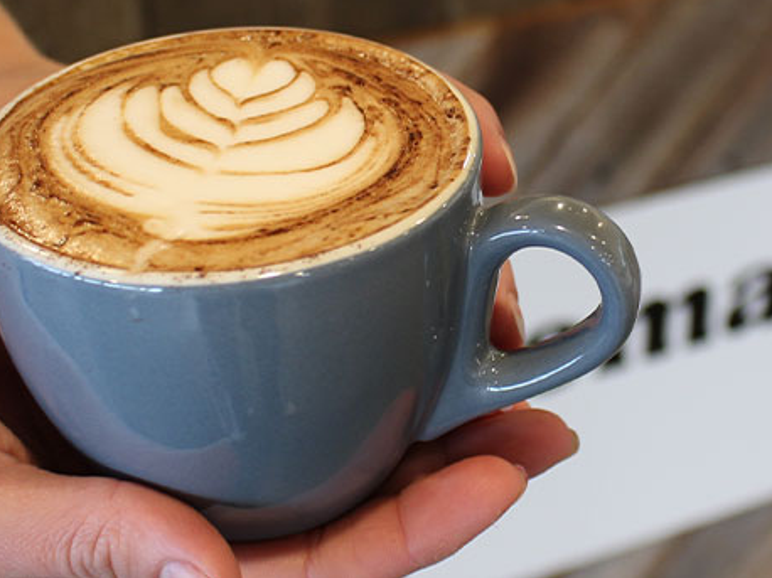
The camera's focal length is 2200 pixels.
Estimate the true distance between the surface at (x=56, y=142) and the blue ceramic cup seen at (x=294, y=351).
About 74 mm.
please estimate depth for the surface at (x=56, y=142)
About 462 mm.
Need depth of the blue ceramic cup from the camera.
About 433 mm.
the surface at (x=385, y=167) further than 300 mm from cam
Yes.
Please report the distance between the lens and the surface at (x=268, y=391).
About 438 mm.
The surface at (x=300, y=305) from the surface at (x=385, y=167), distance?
About 42 mm.
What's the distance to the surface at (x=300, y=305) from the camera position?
About 425 mm.
